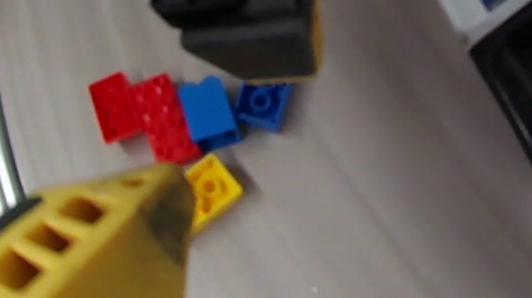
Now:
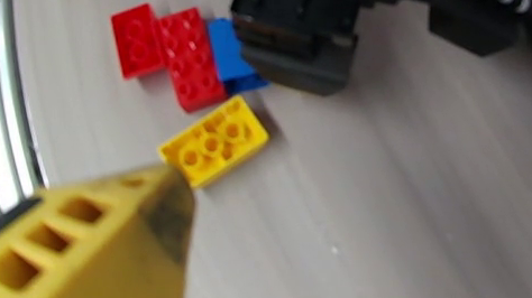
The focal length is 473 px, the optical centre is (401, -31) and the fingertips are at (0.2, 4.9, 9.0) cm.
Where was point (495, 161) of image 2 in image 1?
[459, 196]
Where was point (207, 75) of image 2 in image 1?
[181, 137]
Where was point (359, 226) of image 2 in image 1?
[335, 265]
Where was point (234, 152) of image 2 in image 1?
[212, 205]
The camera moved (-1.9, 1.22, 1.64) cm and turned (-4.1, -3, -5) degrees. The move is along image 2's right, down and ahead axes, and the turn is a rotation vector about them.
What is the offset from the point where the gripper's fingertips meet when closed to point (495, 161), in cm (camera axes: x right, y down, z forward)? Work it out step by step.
Match in image 1: (459, 196)
Lens distortion: too large to triangulate
Depth by eye: about 29.1 cm
Right of the camera: about 6.3 cm
Down from the camera: about 12.9 cm
From the fingertips = (right, down, depth) - fingertips = (6.3, 12.9, 29.1) - (0.2, 4.9, 9.0) = (6.1, 8.0, 20.1) cm
Between the fingers? no
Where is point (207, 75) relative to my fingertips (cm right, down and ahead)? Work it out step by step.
Match in image 1: (181, 137)
Lens distortion: small
Corrected for the turn = (181, 137) rotated by (4.1, 3, 5) degrees = (203, 79)
Parallax in x = 203 - 207 = -4 px, too small to triangulate
Depth by eye: about 26.5 cm
Right of the camera: about -11.9 cm
Down from the camera: about 6.5 cm
From the fingertips = (right, down, depth) - fingertips = (-11.9, 6.5, 26.5) - (0.2, 4.9, 9.0) = (-12.1, 1.6, 17.5) cm
Between the fingers? no
